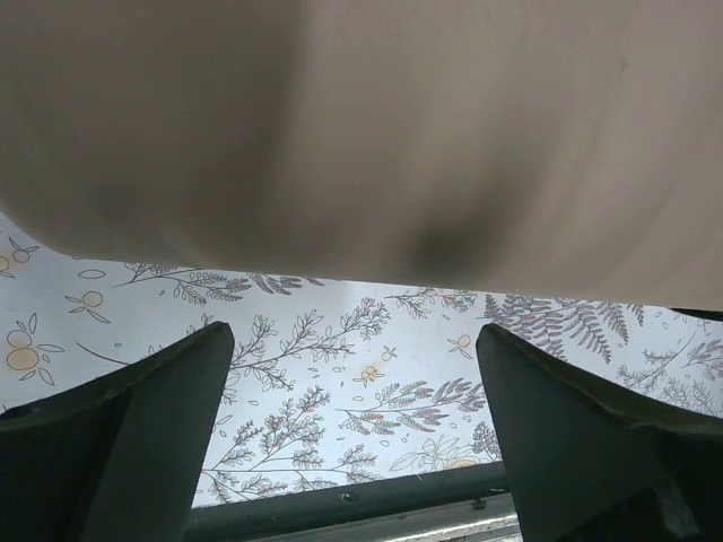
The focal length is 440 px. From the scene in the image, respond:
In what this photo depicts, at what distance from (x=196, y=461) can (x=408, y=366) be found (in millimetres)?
168

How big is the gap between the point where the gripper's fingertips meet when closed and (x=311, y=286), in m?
0.097

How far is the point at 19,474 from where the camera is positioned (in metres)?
0.058

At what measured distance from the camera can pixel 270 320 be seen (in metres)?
0.239

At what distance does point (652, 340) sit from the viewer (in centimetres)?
32.5

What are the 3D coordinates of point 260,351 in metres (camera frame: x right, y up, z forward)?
(-0.057, -0.041, 0.241)

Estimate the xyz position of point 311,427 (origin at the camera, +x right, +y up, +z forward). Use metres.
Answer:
(-0.031, -0.088, 0.258)

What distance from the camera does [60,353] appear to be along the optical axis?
21.2 centimetres

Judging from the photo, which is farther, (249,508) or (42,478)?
(249,508)

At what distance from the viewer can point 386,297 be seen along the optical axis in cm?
25.7

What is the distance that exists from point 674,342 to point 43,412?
0.392 meters

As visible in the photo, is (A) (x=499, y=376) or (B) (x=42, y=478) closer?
(B) (x=42, y=478)

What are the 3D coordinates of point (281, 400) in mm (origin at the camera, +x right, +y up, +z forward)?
(-47, -70, 250)

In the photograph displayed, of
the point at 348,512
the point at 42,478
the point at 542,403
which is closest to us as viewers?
the point at 42,478

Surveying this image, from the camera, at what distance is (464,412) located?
28.8 cm

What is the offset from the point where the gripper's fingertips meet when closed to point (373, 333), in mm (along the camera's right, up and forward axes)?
(9, -15, 109)

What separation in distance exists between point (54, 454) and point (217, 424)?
0.619 feet

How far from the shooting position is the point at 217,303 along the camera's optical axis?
0.229 metres

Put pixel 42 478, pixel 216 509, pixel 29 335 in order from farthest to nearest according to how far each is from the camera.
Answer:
1. pixel 216 509
2. pixel 29 335
3. pixel 42 478

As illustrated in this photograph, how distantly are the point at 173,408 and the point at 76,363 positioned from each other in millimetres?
148

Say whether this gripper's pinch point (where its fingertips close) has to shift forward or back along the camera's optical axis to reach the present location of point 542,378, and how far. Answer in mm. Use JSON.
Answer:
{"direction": "back", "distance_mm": 52}

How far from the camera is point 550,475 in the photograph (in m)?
0.094

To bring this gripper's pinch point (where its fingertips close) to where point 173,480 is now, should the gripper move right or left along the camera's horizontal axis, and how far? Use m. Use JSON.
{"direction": "left", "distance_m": 0.042}

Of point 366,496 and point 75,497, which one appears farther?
point 366,496

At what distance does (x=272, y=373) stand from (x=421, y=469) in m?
0.122

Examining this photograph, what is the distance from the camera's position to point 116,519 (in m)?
0.080

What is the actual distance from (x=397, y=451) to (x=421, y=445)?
0.056ft
